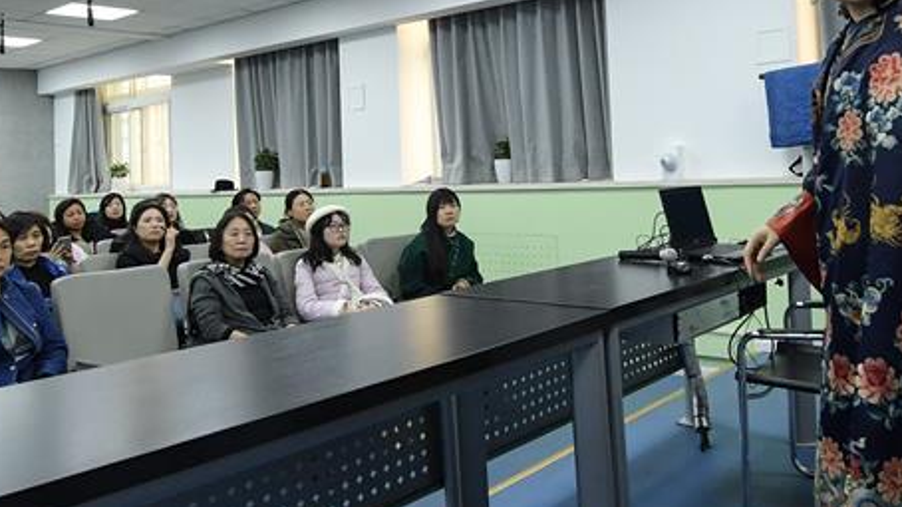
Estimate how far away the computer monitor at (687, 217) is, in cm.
280.5
